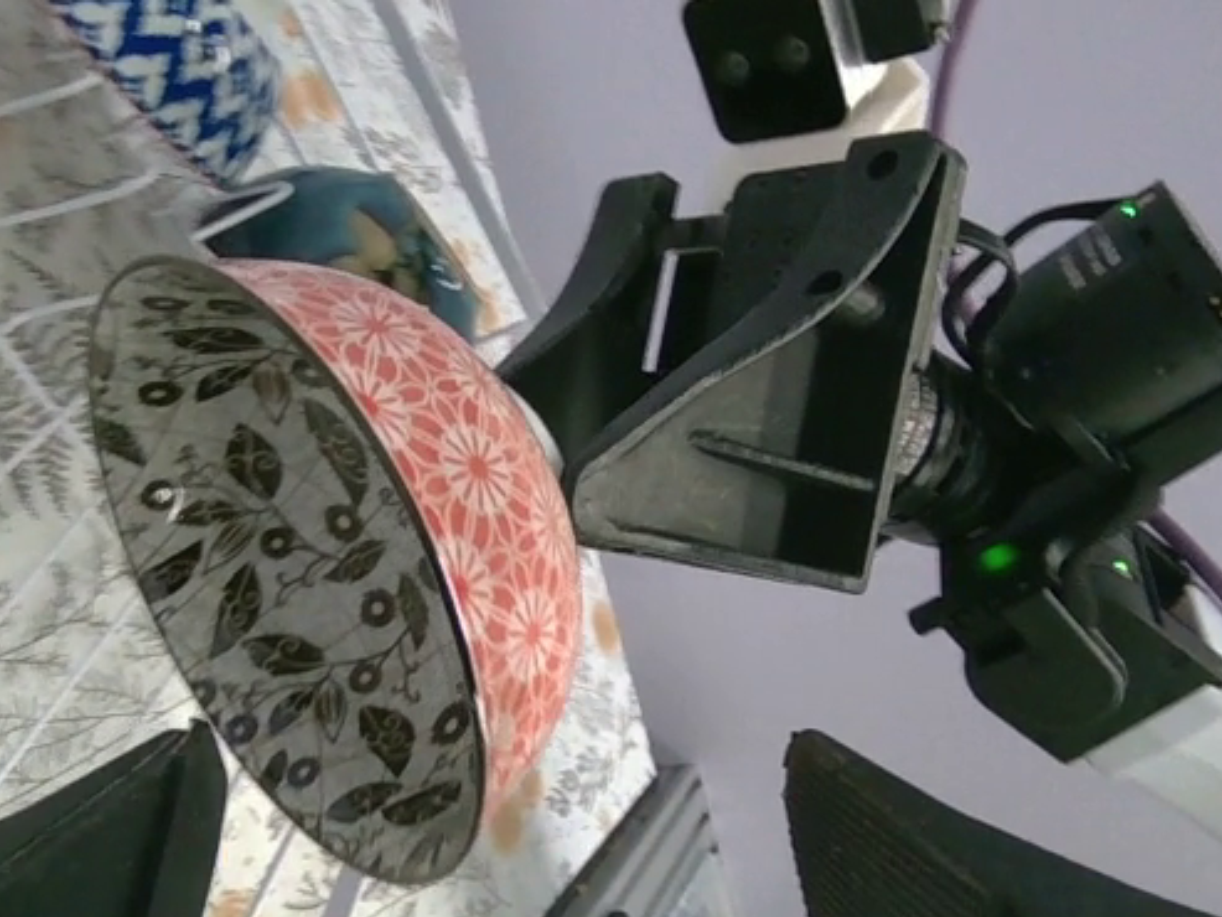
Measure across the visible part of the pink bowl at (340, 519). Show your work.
Physical size ≈ 9.1 cm
Edges: (214, 264), (488, 811)
Apparent size = √((488 − 214)² + (811 − 264)²) = 612 px
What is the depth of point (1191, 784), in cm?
35.3
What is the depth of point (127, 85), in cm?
32.1
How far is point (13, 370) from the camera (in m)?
0.368
